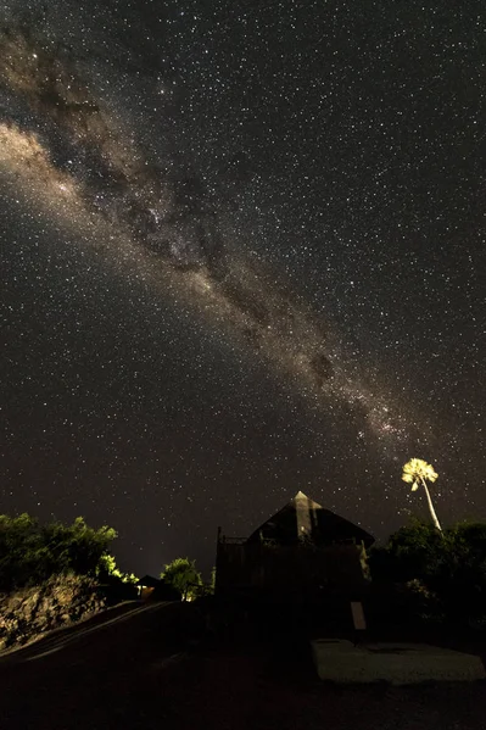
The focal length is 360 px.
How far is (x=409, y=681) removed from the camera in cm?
898

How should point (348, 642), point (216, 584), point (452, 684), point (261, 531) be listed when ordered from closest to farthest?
1. point (452, 684)
2. point (348, 642)
3. point (216, 584)
4. point (261, 531)

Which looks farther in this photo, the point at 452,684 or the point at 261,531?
the point at 261,531

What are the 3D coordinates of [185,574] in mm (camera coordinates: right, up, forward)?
(-6051, -22437, 37929)

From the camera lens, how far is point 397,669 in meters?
9.07

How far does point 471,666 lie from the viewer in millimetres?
9277

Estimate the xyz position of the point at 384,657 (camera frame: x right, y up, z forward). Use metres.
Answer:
(3.65, -7.60, 9.21)

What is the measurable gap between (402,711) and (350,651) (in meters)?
2.21

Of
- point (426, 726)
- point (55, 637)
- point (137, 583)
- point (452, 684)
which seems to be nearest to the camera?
point (426, 726)

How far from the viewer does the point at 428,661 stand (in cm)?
920

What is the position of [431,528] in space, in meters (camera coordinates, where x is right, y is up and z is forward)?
(10.80, -9.44, 20.41)

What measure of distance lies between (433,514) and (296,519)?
13.6 m

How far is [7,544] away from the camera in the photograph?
607 inches

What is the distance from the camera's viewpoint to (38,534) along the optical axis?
1676 centimetres

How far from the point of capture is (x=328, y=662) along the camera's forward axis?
945cm

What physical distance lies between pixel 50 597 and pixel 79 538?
2.77 m

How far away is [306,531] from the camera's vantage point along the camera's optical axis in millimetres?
25054

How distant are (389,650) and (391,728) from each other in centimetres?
341

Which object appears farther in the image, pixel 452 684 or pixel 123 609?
pixel 123 609

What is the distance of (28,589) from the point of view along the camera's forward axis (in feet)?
51.2

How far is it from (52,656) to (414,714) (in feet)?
36.8

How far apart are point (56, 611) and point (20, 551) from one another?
3711 mm

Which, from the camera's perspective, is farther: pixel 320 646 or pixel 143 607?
pixel 143 607
